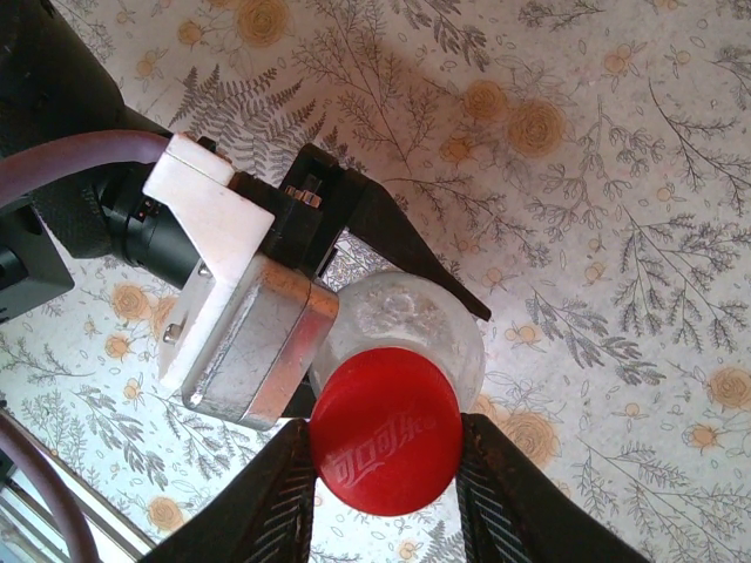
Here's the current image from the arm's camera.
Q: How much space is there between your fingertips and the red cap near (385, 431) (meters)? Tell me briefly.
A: Close to 0.007 meters.
